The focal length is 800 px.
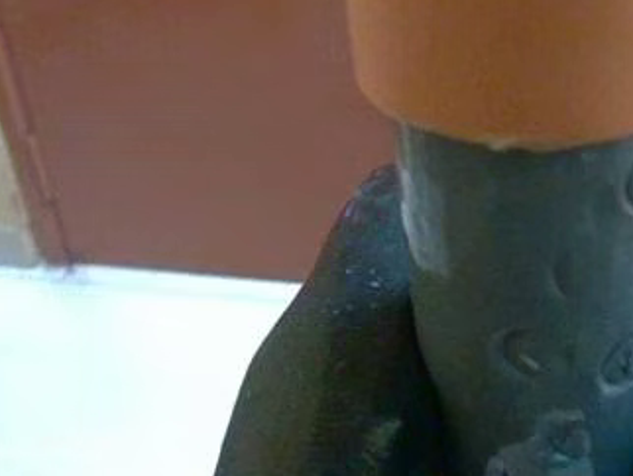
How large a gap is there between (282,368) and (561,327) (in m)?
0.022

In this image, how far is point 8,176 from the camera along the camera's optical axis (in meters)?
1.160

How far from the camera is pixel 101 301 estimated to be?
1.099 m

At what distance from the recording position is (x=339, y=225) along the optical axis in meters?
0.079

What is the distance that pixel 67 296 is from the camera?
1112 millimetres

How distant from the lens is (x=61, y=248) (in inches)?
47.82

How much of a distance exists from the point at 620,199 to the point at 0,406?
3.424ft

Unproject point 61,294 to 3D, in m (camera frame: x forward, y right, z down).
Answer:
(1.113, -0.322, 0.069)

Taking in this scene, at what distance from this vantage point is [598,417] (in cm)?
6.0

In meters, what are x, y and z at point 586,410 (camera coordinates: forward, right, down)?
(0.059, 0.020, 0.013)

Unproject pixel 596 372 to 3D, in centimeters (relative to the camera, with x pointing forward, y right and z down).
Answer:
(5.8, 2.0, 1.0)

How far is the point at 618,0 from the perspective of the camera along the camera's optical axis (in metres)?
0.051

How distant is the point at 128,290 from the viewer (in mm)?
1108

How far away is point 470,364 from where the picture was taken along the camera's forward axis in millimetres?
61

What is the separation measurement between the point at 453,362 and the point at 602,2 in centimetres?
2.9

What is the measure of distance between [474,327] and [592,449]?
1.4 cm
